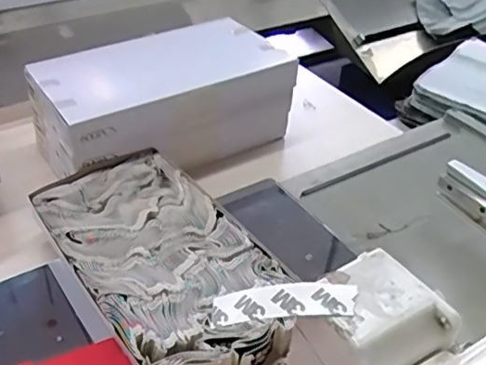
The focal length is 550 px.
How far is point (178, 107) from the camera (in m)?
0.67
